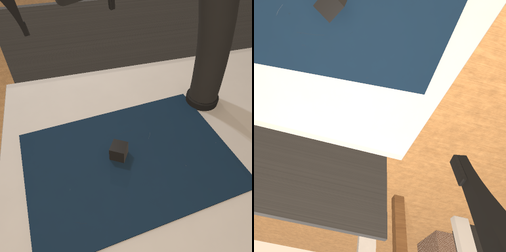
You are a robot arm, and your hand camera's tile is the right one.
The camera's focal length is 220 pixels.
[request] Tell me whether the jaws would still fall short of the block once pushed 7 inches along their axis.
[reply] Yes.
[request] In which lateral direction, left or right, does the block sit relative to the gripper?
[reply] Pretty sure it's left.
